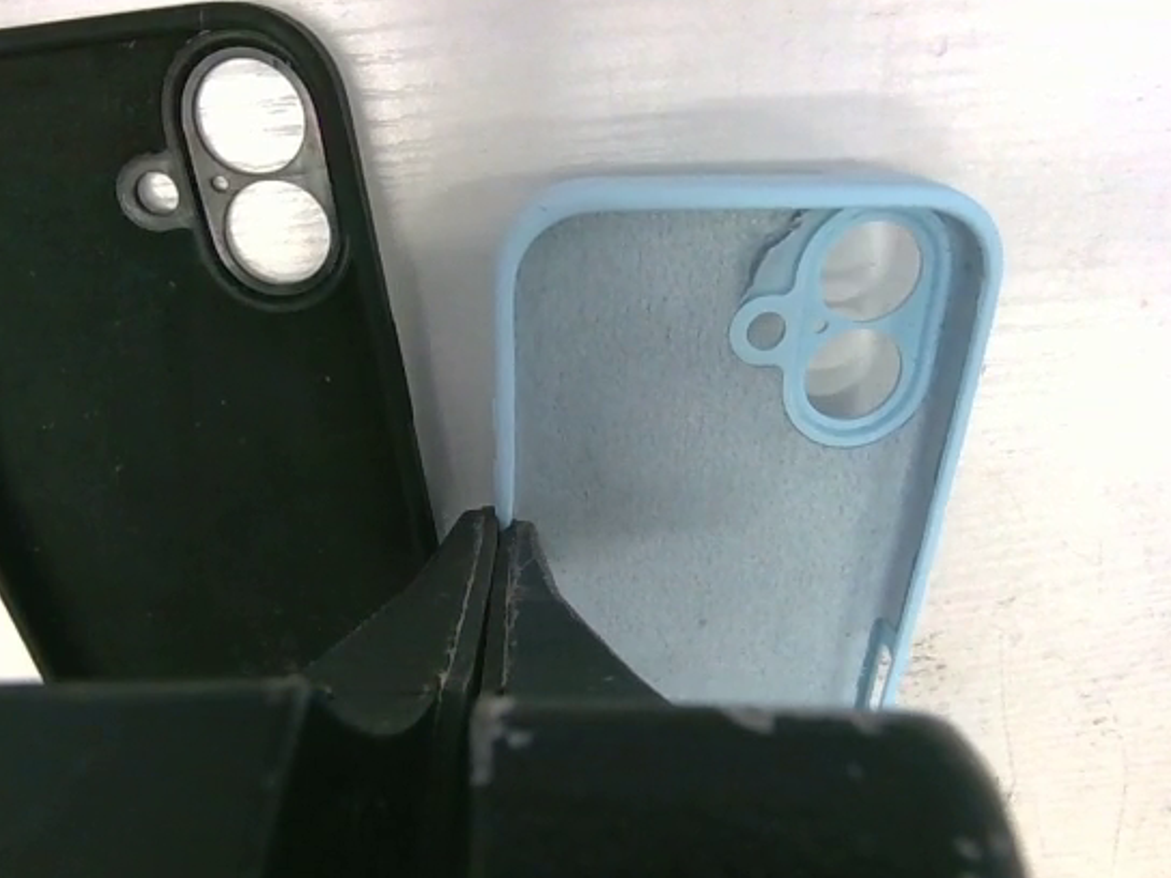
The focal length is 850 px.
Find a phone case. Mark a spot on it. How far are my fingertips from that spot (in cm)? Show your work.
Where the fingertips would meet: at (500, 539), depth ≈ 14.9 cm
Phone case: at (728, 463), depth ≈ 15.7 cm
Ahead = object depth - fingertip depth = 15.7 - 14.9 = 0.8 cm
Right of the fingertips ≈ 4.2 cm
Down from the fingertips ≈ -1.3 cm
Total distance = √(ahead² + right² + down²) = √(0.8² + 4.2² + (-1.3)²) = 4.5 cm
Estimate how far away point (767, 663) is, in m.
0.178
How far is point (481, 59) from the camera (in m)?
0.129
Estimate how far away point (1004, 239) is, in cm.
14.6
